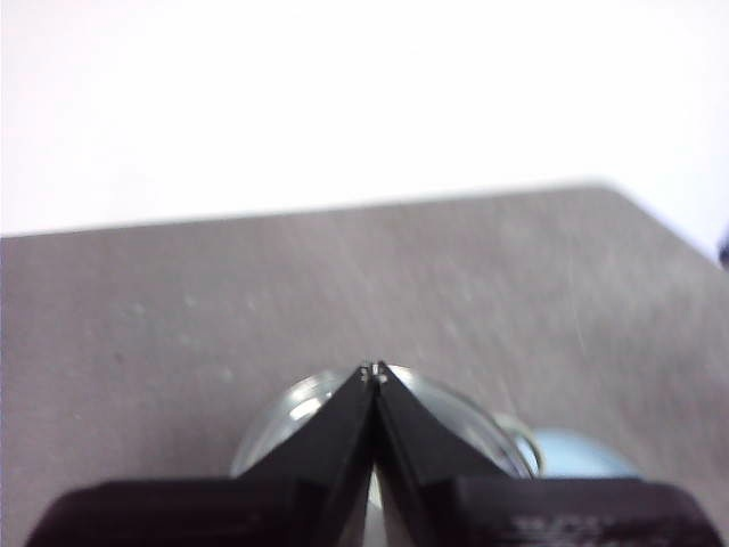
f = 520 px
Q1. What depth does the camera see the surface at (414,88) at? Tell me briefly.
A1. Approximately 33.4 inches.

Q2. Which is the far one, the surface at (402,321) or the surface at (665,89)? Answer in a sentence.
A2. The surface at (665,89) is farther.

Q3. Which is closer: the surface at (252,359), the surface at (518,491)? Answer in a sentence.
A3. The closer one is the surface at (518,491).

